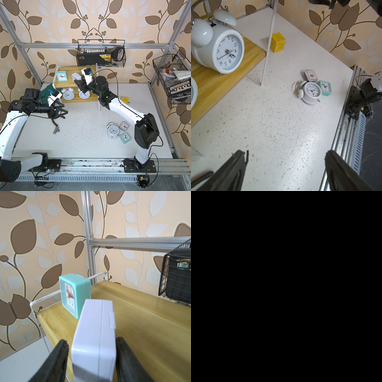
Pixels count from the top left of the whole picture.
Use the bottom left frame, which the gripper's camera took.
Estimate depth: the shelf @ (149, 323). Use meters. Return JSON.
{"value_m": 0.167}

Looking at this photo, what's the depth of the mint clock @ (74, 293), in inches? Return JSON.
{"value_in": 6.5}

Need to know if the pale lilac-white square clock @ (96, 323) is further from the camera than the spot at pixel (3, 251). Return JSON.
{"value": false}

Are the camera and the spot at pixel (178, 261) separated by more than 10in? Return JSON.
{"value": false}

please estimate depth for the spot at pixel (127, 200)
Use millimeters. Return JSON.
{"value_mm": 405}

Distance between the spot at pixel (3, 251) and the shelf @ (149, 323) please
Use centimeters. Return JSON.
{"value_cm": 55.7}

